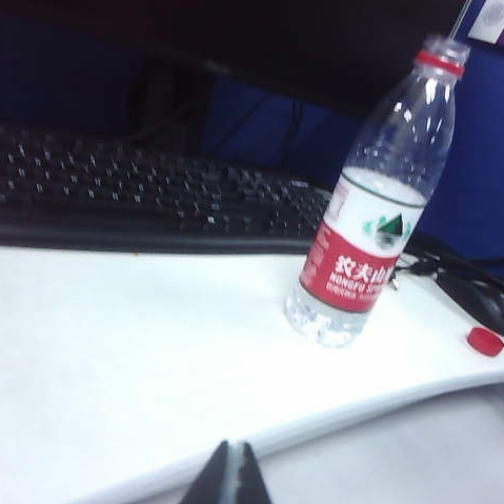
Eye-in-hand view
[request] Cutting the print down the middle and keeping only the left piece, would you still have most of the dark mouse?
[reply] no
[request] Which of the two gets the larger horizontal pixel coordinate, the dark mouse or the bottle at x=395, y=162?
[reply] the dark mouse
